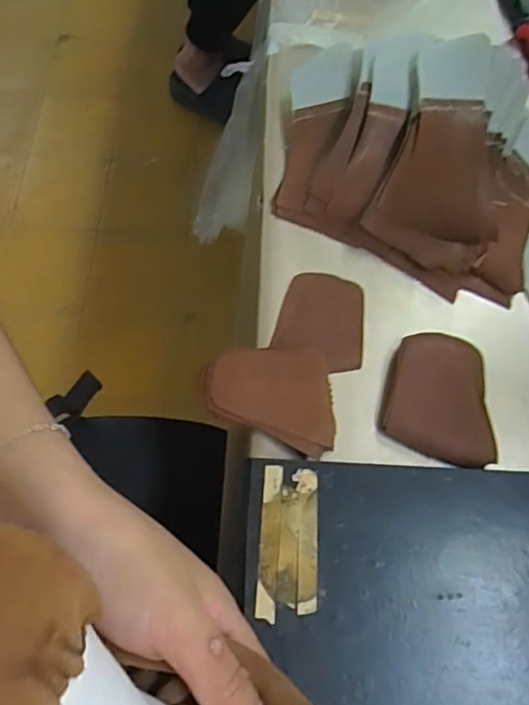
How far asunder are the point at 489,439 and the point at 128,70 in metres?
1.367

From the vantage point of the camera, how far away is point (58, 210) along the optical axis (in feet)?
4.184

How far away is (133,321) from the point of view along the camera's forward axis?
1216 millimetres

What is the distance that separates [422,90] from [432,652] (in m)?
0.354

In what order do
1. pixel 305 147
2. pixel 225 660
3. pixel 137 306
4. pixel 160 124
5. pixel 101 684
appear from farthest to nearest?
pixel 160 124
pixel 137 306
pixel 305 147
pixel 225 660
pixel 101 684

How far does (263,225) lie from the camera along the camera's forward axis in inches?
16.38

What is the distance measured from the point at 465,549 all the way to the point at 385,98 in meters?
0.304

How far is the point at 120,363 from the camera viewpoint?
1.197 meters

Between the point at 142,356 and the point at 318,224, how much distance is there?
33.57 inches

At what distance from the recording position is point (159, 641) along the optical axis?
0.626 ft

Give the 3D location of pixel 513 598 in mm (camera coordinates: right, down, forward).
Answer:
(134, 132, 298)

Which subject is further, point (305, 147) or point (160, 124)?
point (160, 124)

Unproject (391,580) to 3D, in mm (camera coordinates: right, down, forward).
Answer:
(69, 123, 298)

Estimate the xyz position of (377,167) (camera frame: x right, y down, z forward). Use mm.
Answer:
(79, -130, 399)

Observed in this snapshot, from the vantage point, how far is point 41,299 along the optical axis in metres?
1.233

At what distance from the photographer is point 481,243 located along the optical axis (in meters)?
0.387

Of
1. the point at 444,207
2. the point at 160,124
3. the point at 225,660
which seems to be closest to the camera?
the point at 225,660

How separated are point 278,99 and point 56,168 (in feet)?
3.271

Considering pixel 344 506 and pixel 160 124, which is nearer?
pixel 344 506

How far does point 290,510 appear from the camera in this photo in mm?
311

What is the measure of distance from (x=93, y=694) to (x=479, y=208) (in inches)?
13.86

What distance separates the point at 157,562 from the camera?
0.666ft

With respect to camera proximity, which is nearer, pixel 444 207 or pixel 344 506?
pixel 344 506
